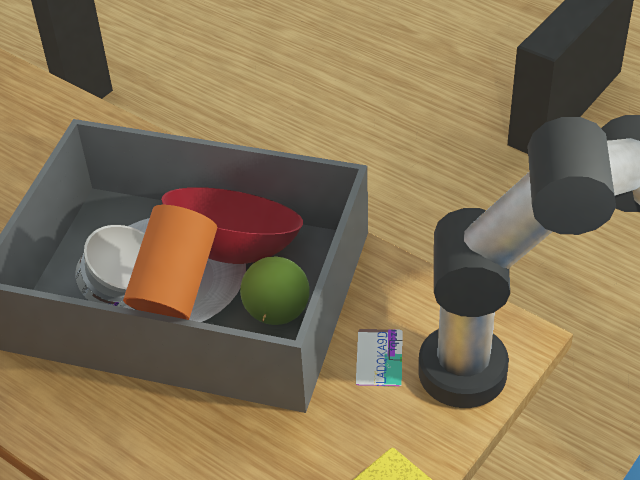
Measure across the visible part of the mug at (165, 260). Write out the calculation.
Real size ~ 7.4 cm
Opposite edges: (139, 252), (203, 272)
Size in pixels = sqrt((203 - 139)**2 + (272 - 252)**2) = 67 px
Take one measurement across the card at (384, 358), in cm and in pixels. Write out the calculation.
Real size ~ 5.3 cm
Opposite edges: (357, 358), (401, 358)
Size in pixels = 401 - 357 = 44 px
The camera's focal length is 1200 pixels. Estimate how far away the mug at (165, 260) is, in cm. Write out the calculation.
Depth = focal length * real size / size in pixels = 1200 * 7.4 / 67 = 132.5 cm
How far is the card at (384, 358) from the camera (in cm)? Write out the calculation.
Depth = focal length * real size / size in pixels = 1200 * 5.3 / 44 = 144.5 cm
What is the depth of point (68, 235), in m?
1.594
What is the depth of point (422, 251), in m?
2.518
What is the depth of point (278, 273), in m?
1.421
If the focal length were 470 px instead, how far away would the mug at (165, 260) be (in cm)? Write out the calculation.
Depth = focal length * real size / size in pixels = 470 * 7.4 / 67 = 51.9 cm
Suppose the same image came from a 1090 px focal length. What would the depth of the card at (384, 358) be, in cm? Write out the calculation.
Depth = focal length * real size / size in pixels = 1090 * 5.3 / 44 = 131.3 cm
